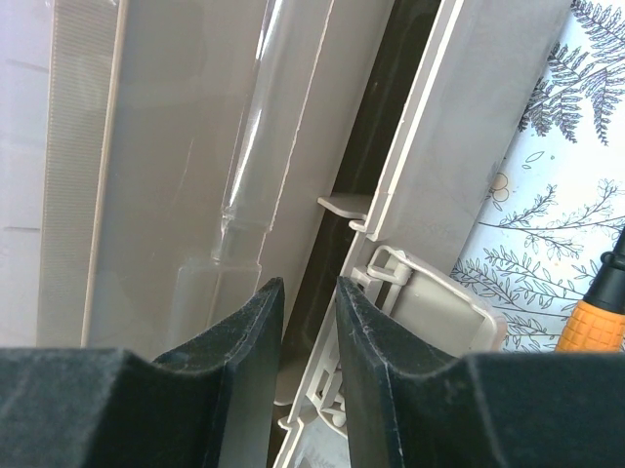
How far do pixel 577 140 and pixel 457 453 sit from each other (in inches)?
7.87

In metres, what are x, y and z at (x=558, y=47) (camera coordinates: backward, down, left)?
(-0.191, -0.096, -0.124)

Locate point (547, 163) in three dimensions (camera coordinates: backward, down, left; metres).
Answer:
(-0.195, -0.038, -0.120)

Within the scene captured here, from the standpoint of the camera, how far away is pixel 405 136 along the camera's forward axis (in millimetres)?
143

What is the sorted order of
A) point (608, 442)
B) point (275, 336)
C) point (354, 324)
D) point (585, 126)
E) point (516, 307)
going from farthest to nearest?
point (516, 307) > point (585, 126) > point (275, 336) > point (354, 324) > point (608, 442)

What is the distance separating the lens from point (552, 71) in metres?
0.193

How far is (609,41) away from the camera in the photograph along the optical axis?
0.175m

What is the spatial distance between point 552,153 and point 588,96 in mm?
29

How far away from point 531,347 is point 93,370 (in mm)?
220

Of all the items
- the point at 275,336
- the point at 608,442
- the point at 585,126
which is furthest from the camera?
the point at 585,126

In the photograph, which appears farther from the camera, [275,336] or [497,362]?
[275,336]

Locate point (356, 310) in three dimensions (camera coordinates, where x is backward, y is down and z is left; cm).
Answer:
(-10.7, 2.0, -1.2)

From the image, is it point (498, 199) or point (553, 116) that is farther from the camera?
point (498, 199)

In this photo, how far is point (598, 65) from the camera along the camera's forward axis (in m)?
0.178

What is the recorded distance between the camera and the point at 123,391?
0.032 meters

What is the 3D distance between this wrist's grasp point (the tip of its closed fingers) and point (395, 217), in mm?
44

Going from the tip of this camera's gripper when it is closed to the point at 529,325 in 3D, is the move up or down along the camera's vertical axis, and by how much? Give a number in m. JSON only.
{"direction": "down", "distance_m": 0.027}

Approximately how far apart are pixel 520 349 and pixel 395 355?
0.165 meters

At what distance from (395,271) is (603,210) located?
11.2 centimetres

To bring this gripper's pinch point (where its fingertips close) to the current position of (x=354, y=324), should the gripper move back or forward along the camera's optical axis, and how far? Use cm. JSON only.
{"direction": "back", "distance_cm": 5.2}

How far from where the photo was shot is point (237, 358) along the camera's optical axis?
7.3 cm

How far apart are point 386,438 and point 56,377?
47 millimetres

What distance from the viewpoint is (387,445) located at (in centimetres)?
6.1

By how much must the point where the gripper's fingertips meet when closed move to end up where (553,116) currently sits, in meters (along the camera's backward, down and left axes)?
(-0.044, -0.082, -0.124)

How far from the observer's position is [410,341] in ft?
0.278

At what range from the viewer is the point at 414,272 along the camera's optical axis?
14.4 cm
